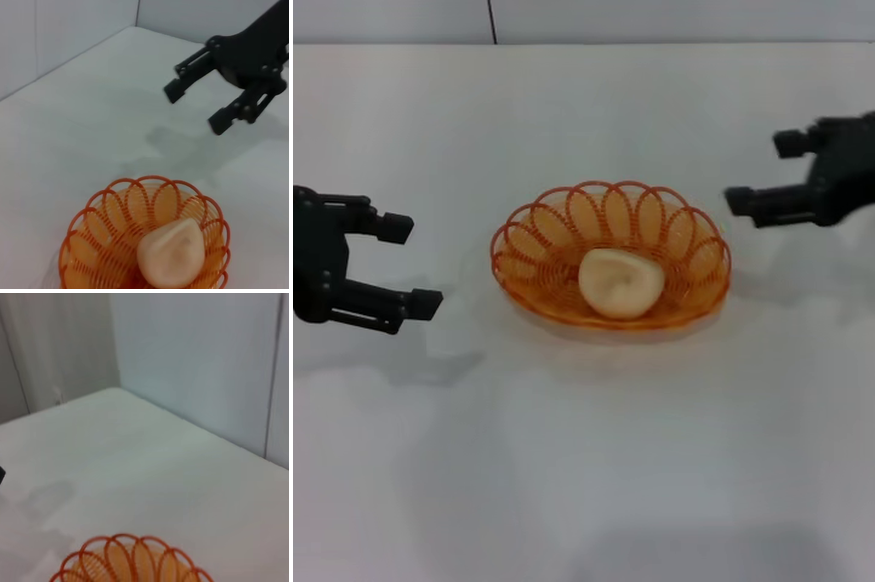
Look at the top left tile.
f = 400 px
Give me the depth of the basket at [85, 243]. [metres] 0.381 m
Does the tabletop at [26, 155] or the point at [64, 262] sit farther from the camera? the tabletop at [26, 155]
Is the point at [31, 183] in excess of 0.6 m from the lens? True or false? false
